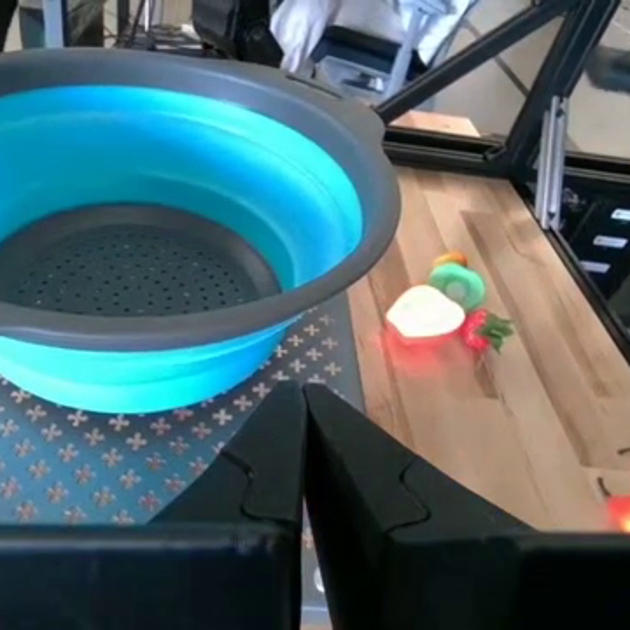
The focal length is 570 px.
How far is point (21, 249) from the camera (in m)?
0.28
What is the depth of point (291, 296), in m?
0.17
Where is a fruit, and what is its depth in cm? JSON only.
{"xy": [485, 329], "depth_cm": 50.0}
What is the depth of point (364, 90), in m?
2.26
